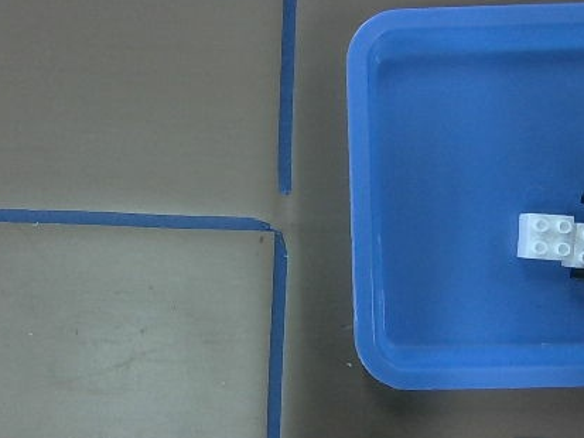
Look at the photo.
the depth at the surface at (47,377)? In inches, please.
Approximately 19.2in
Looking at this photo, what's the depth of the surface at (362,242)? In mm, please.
Approximately 459mm
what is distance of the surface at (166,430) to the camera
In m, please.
Approximately 0.489m
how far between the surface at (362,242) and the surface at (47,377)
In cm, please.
Approximately 25.7cm
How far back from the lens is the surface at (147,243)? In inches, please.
Approximately 19.3in
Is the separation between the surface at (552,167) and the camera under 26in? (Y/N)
Y
